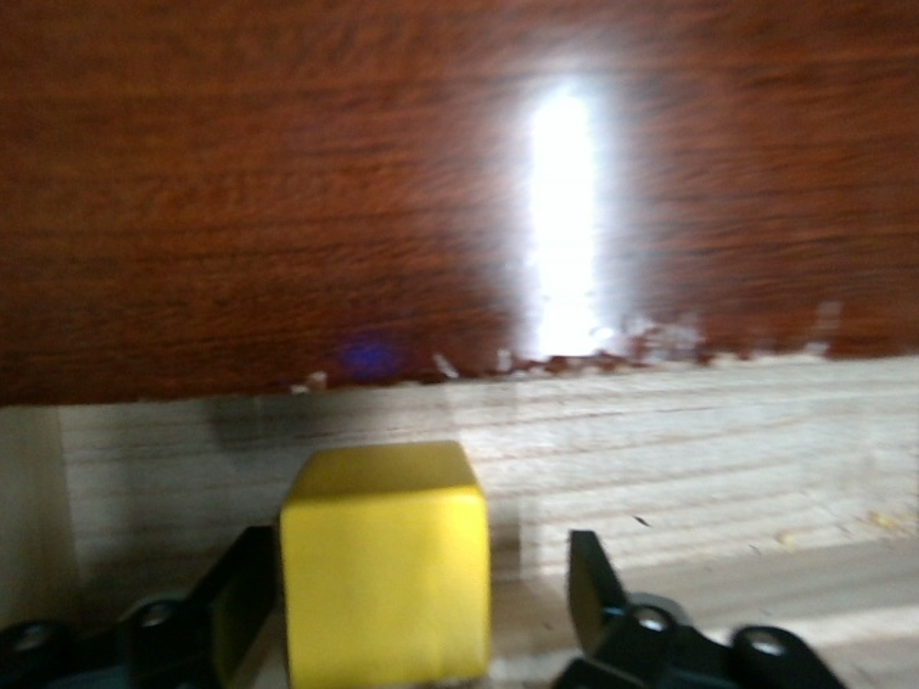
The sideways correction needed to align the end effector with the block seen at x=384, y=523 is 8 mm left.
To line the gripper up with the block seen at x=384, y=523 in its own frame, it must move 23 mm up.
